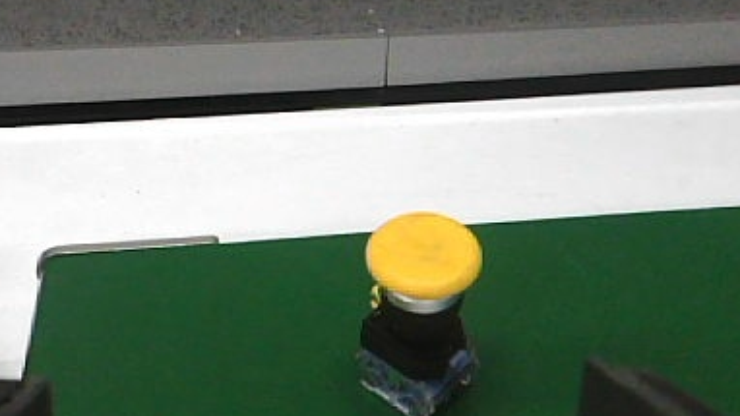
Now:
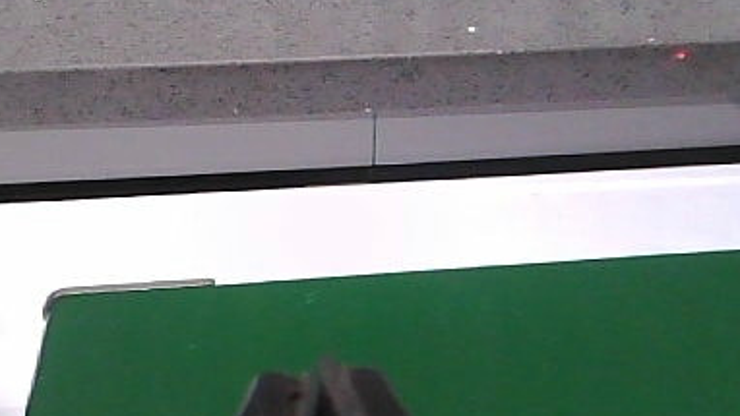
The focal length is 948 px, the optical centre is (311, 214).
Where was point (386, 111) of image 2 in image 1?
[401, 31]
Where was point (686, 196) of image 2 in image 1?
[720, 121]
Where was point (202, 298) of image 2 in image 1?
[204, 259]
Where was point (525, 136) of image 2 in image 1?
[550, 55]
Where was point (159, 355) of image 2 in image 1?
[161, 326]
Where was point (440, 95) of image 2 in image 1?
[460, 14]
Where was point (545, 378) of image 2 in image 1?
[571, 355]
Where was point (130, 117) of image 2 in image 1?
[124, 37]
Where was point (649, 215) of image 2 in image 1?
[680, 144]
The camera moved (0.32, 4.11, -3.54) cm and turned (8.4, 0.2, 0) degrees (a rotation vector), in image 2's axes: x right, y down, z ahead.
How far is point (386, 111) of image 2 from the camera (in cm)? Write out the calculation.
In image 1: (401, 31)
Lens distortion: small
With the camera's turn undone = (401, 31) rotated by (-8.4, -0.2, 0) degrees = (396, 172)
Parallax in y = 172 − 111 = 61 px
Pixels from centre = 172 − 214 = -42 px
Depth = (focal length × move down − pixels from centre × move ahead) ÷ parallax = (948 × 4.11 − (-42) × (-3.54)) ÷ 61 = (3896.28 − 148.68) ÷ 61 = 3747.6 ÷ 61 = 61.4 cm
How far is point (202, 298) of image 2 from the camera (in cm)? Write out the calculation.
In image 1: (204, 259)
Lens distortion: small
With the camera's turn undone = (204, 259) rotated by (-8.4, -0.2, 0) degrees = (199, 400)
Parallax in y = 400 − 298 = 102 px
Pixels from centre = 400 − 214 = 186 px
Depth = (focal length × move down − pixels from centre × move ahead) ÷ parallax = (948 × 4.11 − 186 × (-3.54)) ÷ 102 = (3896.28 − (-658.44)) ÷ 102 = 4554.72 ÷ 102 = 44.7 cm
